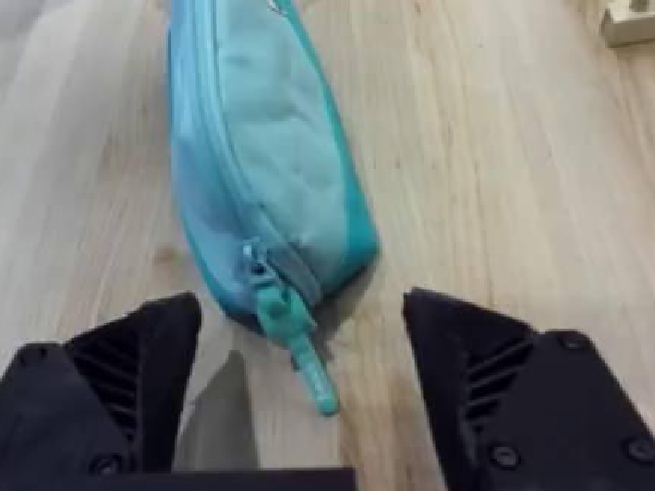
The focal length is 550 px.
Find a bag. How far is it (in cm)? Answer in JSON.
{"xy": [279, 228], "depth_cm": 18.8}
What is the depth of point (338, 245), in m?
0.210
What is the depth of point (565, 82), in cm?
27.1
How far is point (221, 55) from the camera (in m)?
0.200
